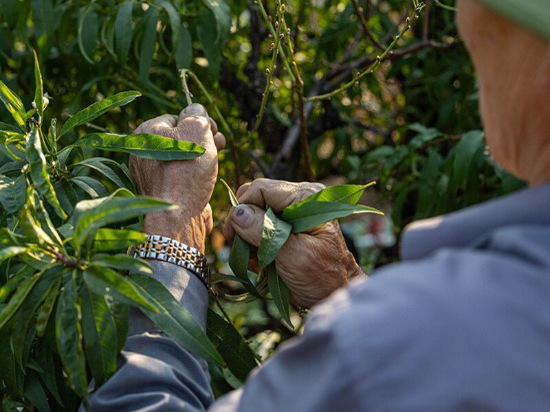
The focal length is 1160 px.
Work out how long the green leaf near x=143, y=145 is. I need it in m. Approximately 0.111 m
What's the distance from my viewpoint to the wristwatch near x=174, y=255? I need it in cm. Approximately 101.1 cm
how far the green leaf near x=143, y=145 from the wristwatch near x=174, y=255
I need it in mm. Approximately 101 mm
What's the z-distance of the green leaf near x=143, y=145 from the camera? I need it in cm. Approximately 102.3 cm
